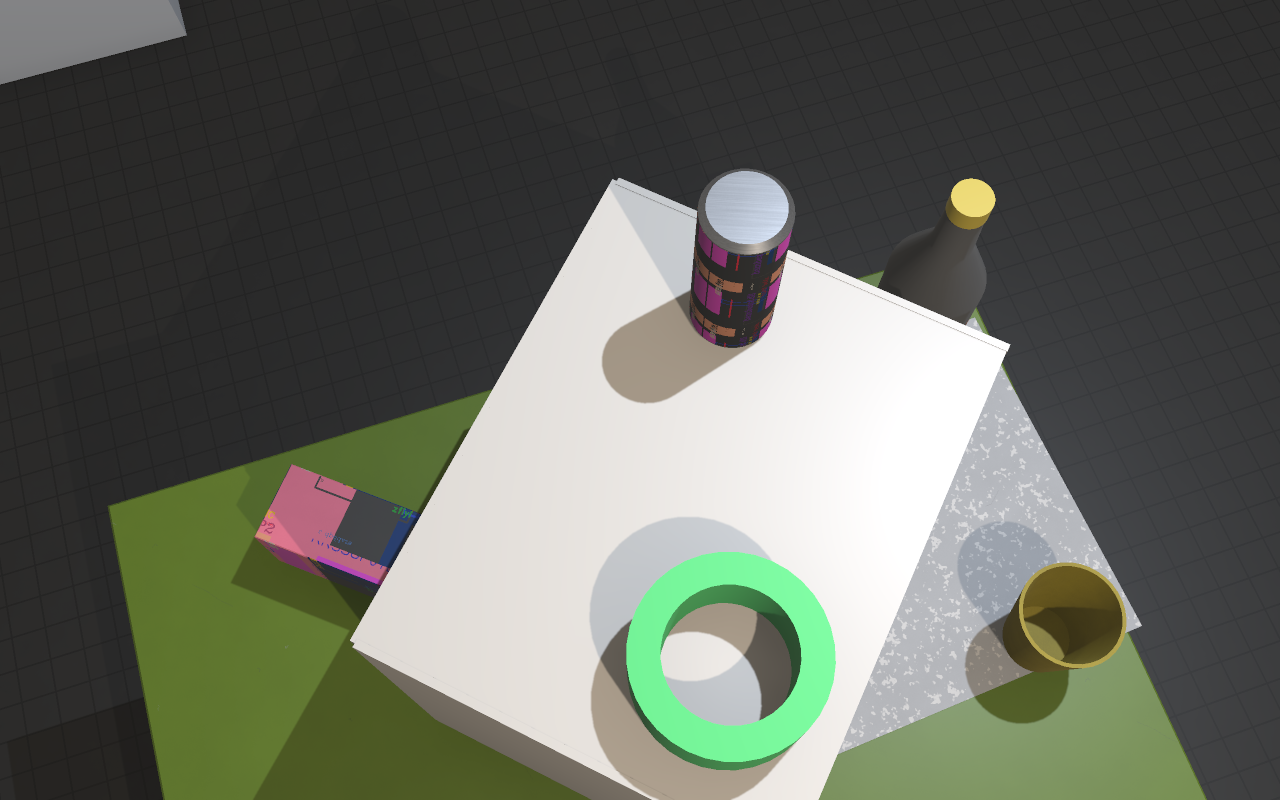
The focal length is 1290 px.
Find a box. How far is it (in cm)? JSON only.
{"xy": [335, 530], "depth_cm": 102.4}
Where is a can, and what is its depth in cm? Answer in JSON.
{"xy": [739, 256], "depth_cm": 69.2}
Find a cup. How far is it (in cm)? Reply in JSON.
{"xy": [1065, 620], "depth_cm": 106.7}
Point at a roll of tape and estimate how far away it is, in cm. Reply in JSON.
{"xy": [757, 595], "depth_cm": 71.7}
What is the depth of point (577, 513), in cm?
77.2
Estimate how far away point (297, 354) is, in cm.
182.5
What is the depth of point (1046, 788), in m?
1.03
